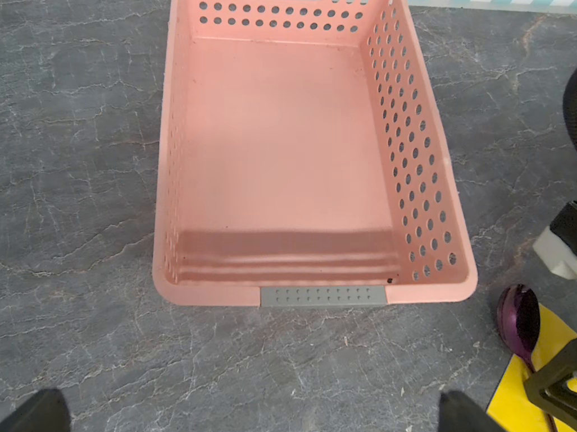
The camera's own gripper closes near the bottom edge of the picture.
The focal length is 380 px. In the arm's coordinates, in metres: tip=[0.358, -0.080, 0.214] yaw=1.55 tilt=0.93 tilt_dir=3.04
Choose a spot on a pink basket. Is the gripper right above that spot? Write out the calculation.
Pink basket: pixel (286, 136)
Spot straight below the gripper: (219, 403)
Gap right in the picture ≈ 0.060 m
Gap up in the picture ≈ 0.219 m
Picture right, in the arm's axes = (cos(yaw), sin(yaw)) = (cos(1.55), sin(1.55)) = (0.021, 1.000)
Picture up, in the arm's axes = (-sin(yaw), cos(yaw)) = (-1.000, 0.021)
Move = gap right · picture right + gap up · picture up = 0.060 · (0.021, 1.000) + 0.219 · (-1.000, 0.021) = (-0.218, 0.065) m
Target = tip + move = (0.358, -0.080) + (-0.218, 0.065) = (0.140, -0.015) m
Distance to move = √((-0.218)² + 0.065²) = 0.227 m
Lined up (within 0.02 m)? 0.227 ≥ 0.02, so no
